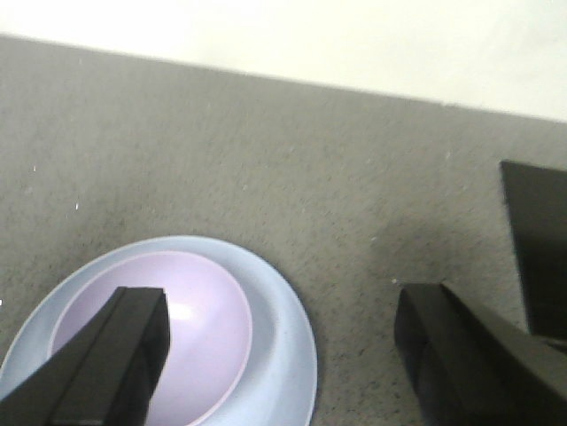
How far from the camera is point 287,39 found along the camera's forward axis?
22.25 inches

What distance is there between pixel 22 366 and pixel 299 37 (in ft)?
1.498

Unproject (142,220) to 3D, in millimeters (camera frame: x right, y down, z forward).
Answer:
(-138, 22, 433)

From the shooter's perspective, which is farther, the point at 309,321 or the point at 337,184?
the point at 337,184

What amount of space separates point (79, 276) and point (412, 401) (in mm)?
276

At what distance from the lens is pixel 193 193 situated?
46.0 centimetres

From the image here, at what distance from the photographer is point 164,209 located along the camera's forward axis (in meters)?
0.444

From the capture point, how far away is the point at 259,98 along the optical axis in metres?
0.576

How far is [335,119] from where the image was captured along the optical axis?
552 mm

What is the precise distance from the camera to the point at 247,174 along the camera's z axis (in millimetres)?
481

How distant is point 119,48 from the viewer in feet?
2.068

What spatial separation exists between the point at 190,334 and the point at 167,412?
0.058m

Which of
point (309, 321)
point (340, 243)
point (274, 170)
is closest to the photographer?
point (309, 321)

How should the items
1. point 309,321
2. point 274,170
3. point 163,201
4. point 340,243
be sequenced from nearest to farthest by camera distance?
point 309,321, point 340,243, point 163,201, point 274,170

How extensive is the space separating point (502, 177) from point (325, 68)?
0.257 m

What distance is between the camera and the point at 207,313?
0.350 meters

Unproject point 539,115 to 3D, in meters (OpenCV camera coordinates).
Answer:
(0.331, -0.105, 0.567)

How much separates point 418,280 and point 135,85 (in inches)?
17.05

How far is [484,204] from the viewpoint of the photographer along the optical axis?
0.464 m

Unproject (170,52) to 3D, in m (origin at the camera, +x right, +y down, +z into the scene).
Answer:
(-0.156, -0.203, 0.617)

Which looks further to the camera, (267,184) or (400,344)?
(267,184)

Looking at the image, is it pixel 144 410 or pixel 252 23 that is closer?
pixel 144 410

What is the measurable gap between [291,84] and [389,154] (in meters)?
0.178
